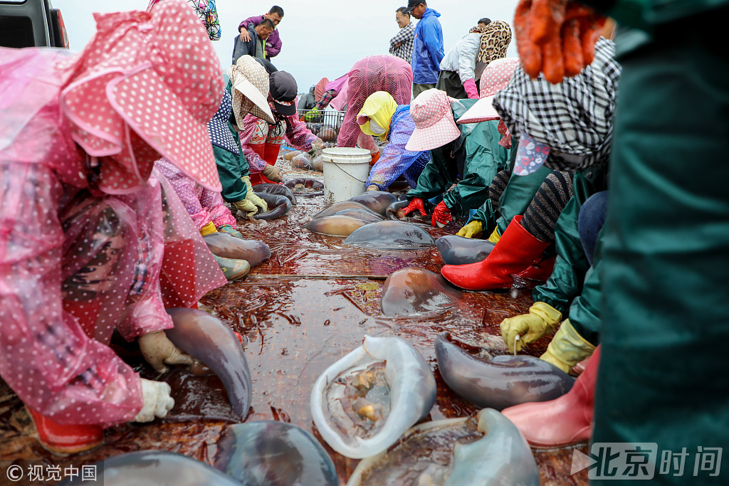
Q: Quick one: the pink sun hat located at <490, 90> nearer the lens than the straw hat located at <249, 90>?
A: yes
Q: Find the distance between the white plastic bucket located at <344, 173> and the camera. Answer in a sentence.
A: The z-distance from the camera to the white plastic bucket located at <344, 173> is 295.6cm.
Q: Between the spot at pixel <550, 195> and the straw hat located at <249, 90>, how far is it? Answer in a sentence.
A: From the straw hat located at <249, 90> to the spot at pixel <550, 195> it is 160.4cm.
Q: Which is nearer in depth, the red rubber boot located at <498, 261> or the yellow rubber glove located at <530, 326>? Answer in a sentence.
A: Comparing the red rubber boot located at <498, 261> and the yellow rubber glove located at <530, 326>, the smaller distance from the camera belongs to the yellow rubber glove.
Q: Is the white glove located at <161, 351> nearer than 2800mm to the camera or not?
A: yes
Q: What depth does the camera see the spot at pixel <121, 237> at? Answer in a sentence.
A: Along the camera's viewing axis, the spot at pixel <121, 237> is 110.2cm out.
